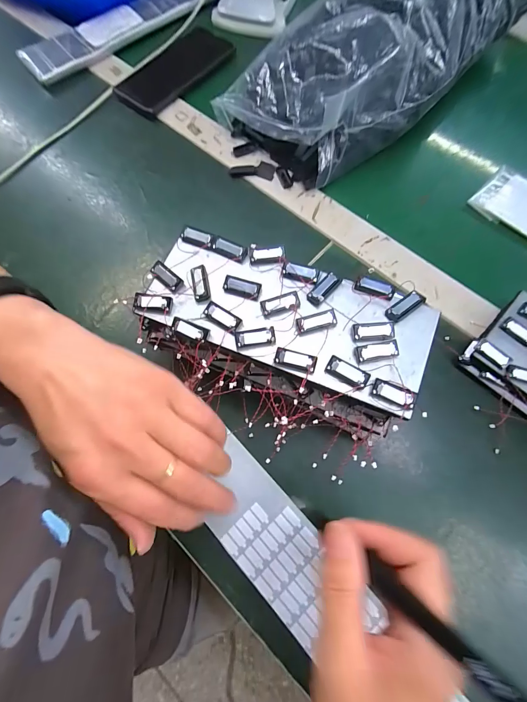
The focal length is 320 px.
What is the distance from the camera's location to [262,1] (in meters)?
0.414

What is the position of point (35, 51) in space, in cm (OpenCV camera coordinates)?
(-29.8, -39.2, 41.2)

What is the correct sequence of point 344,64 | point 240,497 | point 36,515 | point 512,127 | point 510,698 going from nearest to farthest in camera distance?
point 510,698
point 36,515
point 240,497
point 344,64
point 512,127

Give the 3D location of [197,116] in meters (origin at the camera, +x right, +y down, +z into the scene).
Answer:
(-0.081, -0.288, 0.386)

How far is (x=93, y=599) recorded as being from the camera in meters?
0.220

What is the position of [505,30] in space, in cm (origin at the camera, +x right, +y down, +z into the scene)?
(28.9, -38.2, 37.5)

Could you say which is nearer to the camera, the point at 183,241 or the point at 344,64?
the point at 183,241

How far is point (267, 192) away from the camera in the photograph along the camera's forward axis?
0.352 meters

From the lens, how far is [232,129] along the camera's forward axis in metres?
0.369

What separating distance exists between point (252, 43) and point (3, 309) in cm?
48.9

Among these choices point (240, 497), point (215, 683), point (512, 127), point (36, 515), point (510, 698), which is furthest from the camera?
point (215, 683)

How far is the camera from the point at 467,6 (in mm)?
338

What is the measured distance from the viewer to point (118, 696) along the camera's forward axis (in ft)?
0.719

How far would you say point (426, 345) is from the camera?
21.3 centimetres

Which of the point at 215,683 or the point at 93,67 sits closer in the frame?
the point at 93,67

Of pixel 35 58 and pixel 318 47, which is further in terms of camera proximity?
pixel 35 58

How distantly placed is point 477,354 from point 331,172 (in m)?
0.237

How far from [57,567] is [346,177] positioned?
0.439 m

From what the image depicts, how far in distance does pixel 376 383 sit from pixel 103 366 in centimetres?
16.7

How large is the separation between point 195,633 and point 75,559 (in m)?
0.308

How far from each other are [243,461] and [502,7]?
56.8 cm

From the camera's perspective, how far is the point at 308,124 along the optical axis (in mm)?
333

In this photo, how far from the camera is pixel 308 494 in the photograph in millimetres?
257
